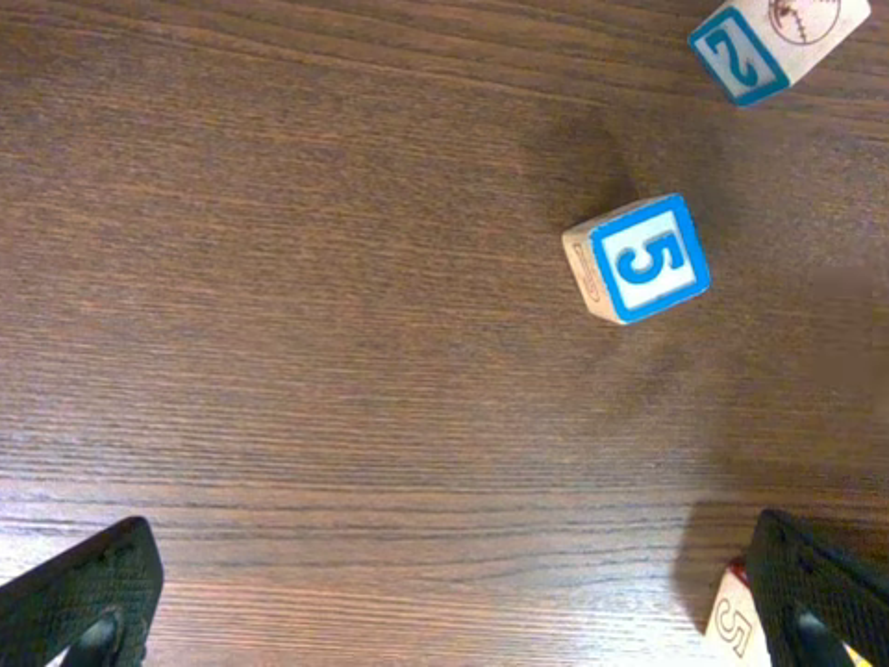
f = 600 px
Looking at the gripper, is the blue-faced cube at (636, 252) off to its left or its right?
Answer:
right
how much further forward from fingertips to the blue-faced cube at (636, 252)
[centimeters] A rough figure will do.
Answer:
roughly 10 cm
